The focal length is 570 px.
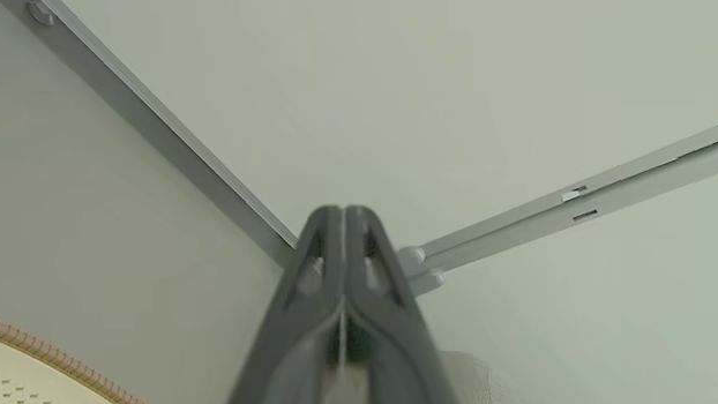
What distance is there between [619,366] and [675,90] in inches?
24.06

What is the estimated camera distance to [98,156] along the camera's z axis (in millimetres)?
703

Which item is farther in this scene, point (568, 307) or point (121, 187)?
point (568, 307)

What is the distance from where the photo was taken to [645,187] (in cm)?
81.2

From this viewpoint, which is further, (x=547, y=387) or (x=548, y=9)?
(x=547, y=387)

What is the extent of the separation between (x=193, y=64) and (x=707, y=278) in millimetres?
855

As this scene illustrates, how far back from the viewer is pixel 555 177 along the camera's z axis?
2.625 ft

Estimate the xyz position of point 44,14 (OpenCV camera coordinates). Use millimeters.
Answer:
(-399, -239, 689)

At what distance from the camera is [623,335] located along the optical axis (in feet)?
3.410

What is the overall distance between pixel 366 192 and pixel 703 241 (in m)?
0.517

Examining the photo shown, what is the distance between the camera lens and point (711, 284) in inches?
37.11

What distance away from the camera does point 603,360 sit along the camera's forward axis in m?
1.096

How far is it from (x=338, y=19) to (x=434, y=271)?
1.497ft

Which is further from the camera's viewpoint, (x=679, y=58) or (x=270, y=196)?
(x=270, y=196)

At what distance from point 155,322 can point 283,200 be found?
0.260m

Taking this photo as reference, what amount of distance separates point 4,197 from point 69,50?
25.3 centimetres

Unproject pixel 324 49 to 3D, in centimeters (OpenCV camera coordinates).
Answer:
(-4.0, -18.4, 67.4)

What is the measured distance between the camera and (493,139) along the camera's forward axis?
0.758 meters

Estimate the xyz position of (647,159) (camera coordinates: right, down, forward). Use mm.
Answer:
(388, -57, 781)

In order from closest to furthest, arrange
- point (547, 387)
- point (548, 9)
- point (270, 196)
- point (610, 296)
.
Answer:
point (548, 9), point (270, 196), point (610, 296), point (547, 387)

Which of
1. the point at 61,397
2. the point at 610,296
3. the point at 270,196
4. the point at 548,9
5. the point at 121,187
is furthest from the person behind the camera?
the point at 610,296

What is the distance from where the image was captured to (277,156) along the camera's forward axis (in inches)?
30.81

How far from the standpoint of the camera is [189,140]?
767 millimetres
